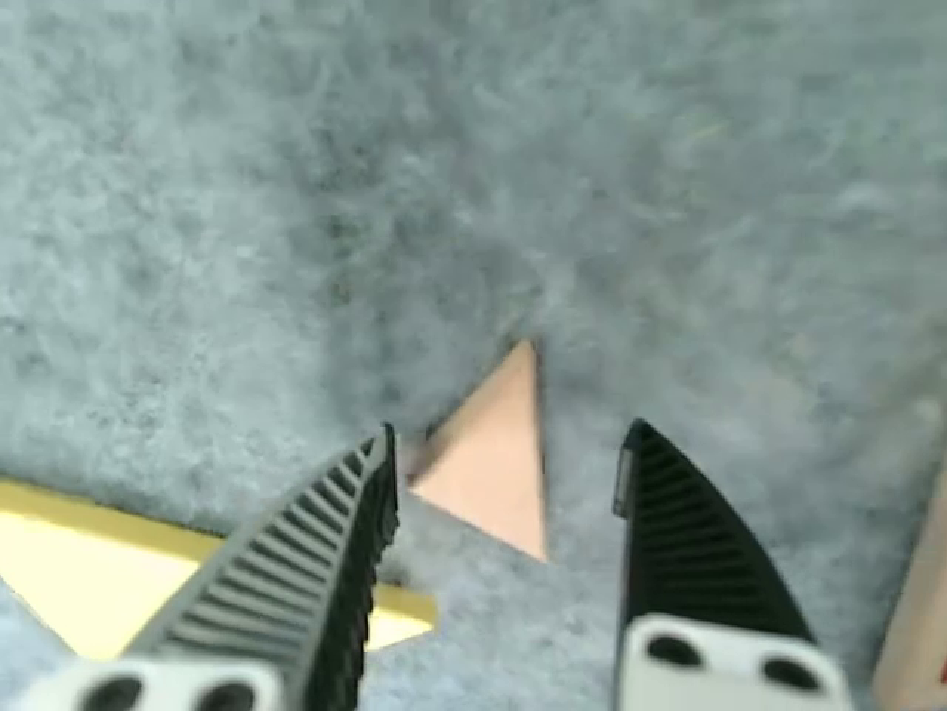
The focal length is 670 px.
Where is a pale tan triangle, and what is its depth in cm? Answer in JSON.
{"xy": [489, 452], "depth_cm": 13.5}
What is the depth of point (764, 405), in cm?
13.7
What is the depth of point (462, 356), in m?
0.136
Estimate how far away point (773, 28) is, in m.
0.103
